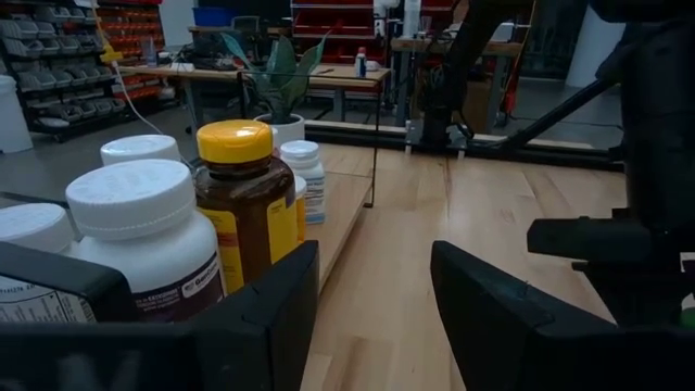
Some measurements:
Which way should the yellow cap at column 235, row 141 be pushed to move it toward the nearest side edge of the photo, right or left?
left

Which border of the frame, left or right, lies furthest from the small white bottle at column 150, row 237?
right

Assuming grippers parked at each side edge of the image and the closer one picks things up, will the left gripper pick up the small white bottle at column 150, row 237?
yes

